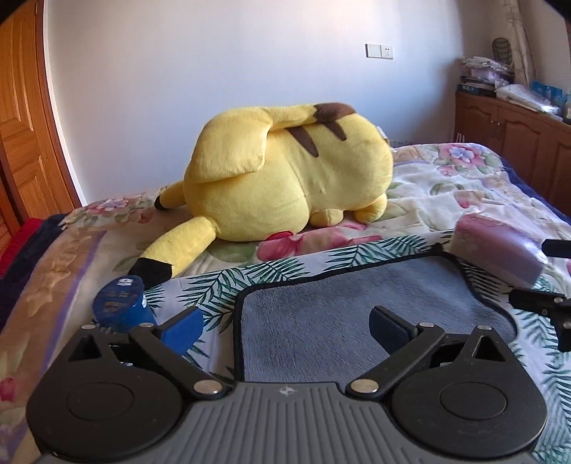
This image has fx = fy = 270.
Measured from the camera, the farther of the point at (439, 264) and the point at (186, 271) is the point at (186, 271).
Relative to the camera, the point at (281, 97) sits at a depth of 48.0 in.
The actual distance between the point at (205, 218) and the point at (439, 264) is close to 13.6 in.
The Euclidean distance from the point at (202, 39) to the point at (448, 173) measures 48.9 in.
Between the point at (205, 218) and the point at (510, 322), the object deeper in the scene is the point at (205, 218).
